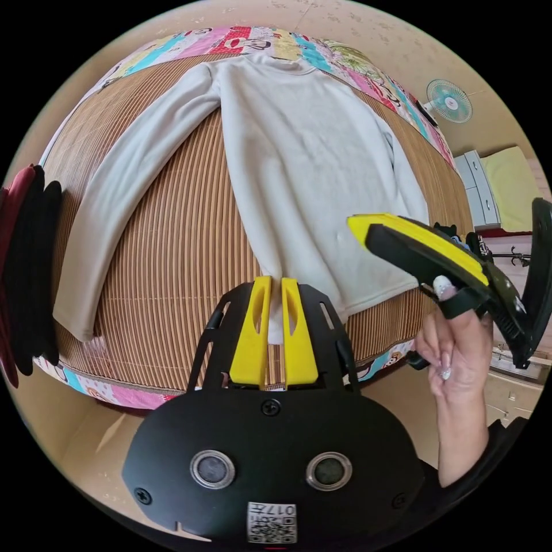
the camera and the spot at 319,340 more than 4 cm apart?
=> yes
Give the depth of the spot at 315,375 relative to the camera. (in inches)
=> about 2.5 in
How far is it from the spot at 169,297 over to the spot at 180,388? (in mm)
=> about 137 mm
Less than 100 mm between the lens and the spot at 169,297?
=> no
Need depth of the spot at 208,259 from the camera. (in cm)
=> about 19.0 cm
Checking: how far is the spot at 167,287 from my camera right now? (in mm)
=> about 177 mm
